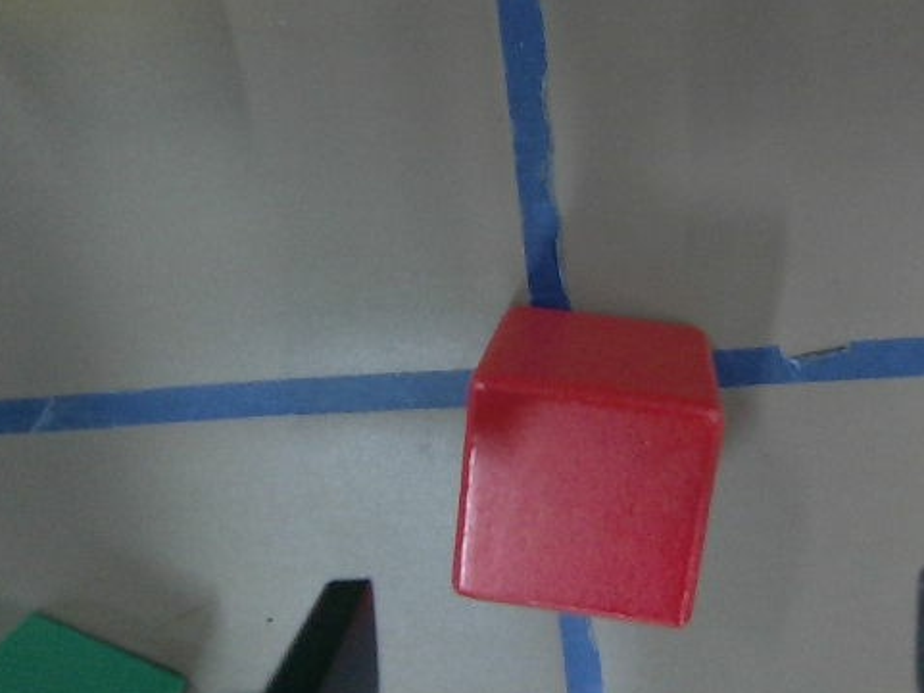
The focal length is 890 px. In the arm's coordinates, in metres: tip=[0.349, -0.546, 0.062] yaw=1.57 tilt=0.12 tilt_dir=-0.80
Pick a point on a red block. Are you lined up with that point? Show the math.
Red block: pixel (594, 411)
Where the gripper would land: (642, 544)
Offset right in the image ≈ -0.009 m
Offset up in the image ≈ 0.029 m
Image right, in the arm's axes = (cos(yaw), sin(yaw)) = (cos(1.57), sin(1.57)) = (0.001, 1.000)
Image up, in the arm's axes = (-sin(yaw), cos(yaw)) = (-1.000, 0.001)
Move = offset right · image right + offset up · image up = -0.009 · (0.001, 1.000) + 0.029 · (-1.000, 0.001) = (-0.029, -0.009) m
New position = tip + move = (0.349, -0.546) + (-0.029, -0.009) = (0.320, -0.555) m
Length of the move = √((-0.029)² + (-0.009)²) = 0.030 m
Lined up (within 0.02 m)? 0.030 ≥ 0.02, so no
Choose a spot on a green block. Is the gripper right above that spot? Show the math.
Green block: pixel (52, 680)
Where the gripper would land: (642, 544)
Offset right in the image ≈ -0.160 m
Offset up in the image ≈ -0.061 m
Image right, in the arm's axes = (cos(yaw), sin(yaw)) = (cos(1.57), sin(1.57)) = (0.001, 1.000)
Image up, in the arm's axes = (-sin(yaw), cos(yaw)) = (-1.000, 0.001)
Move = offset right · image right + offset up · image up = -0.160 · (0.001, 1.000) + (-0.061) · (-1.000, 0.001) = (0.061, -0.160) m
New position = tip + move = (0.349, -0.546) + (0.061, -0.160) = (0.410, -0.706) m
Length of the move = √(0.061² + (-0.160)²) = 0.171 m
Lined up (within 0.02 m)? 0.171 ≥ 0.02, so no
